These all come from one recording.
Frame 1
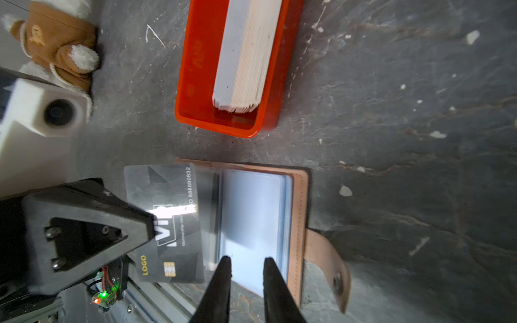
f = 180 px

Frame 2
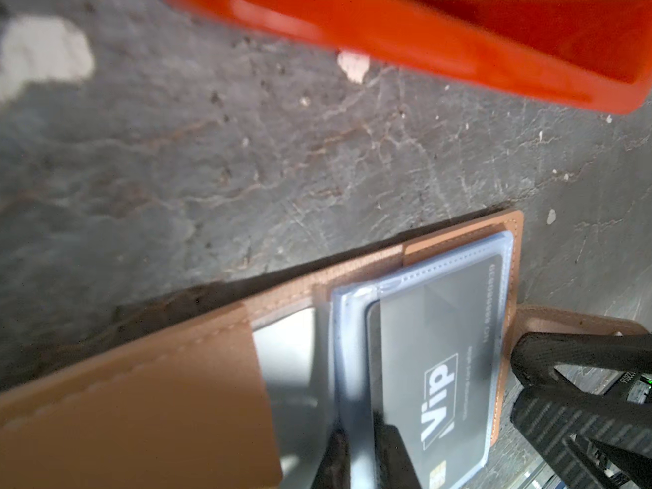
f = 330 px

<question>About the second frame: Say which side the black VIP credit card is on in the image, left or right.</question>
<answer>Right.</answer>
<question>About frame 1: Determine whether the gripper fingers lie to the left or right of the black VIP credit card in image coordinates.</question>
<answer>Right.</answer>
